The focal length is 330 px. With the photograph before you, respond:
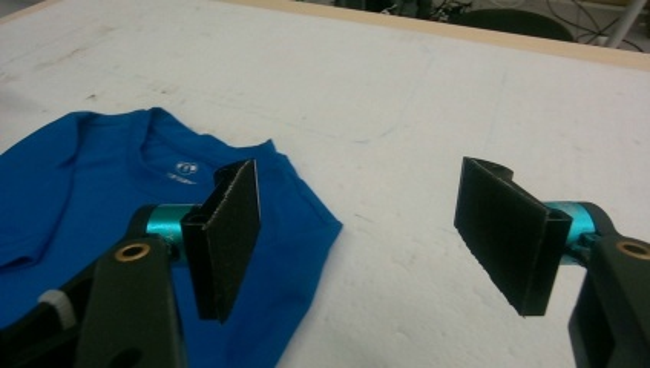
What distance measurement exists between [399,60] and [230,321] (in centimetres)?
29.2

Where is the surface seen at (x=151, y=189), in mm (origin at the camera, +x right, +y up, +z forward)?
(-126, -4, 241)

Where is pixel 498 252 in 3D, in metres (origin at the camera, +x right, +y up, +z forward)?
(0.045, -0.018, 0.085)

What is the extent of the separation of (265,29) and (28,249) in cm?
33.2

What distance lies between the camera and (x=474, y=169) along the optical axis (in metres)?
0.095

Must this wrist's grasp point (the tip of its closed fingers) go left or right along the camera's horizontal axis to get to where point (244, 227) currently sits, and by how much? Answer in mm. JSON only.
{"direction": "left", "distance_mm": 32}

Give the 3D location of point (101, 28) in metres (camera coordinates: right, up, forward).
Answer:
(-0.308, 0.215, 0.457)

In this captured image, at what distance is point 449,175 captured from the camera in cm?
23.7

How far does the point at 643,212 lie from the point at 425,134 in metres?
0.145

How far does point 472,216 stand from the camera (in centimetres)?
9.6

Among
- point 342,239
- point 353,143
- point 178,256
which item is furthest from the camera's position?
point 353,143

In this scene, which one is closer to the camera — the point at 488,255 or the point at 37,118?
the point at 488,255

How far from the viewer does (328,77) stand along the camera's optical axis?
333 millimetres

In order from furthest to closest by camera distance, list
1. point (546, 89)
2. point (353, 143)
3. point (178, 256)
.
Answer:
point (546, 89), point (353, 143), point (178, 256)

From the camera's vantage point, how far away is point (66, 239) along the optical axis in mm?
220

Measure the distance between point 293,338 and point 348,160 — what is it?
0.432ft

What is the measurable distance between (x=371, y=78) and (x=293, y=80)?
0.077m

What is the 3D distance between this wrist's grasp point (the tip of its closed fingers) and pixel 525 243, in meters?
0.053

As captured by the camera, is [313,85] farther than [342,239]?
Yes

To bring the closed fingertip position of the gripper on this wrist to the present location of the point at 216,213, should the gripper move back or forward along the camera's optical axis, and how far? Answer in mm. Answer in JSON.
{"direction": "back", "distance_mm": 36}

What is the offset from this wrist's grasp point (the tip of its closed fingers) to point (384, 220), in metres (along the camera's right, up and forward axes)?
(0.030, -0.017, 0.103)

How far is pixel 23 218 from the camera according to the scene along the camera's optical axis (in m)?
0.232

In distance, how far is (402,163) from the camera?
0.248 meters

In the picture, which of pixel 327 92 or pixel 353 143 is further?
pixel 327 92

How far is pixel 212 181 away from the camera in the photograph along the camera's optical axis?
0.787ft

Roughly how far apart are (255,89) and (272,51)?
77mm

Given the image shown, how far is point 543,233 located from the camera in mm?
70
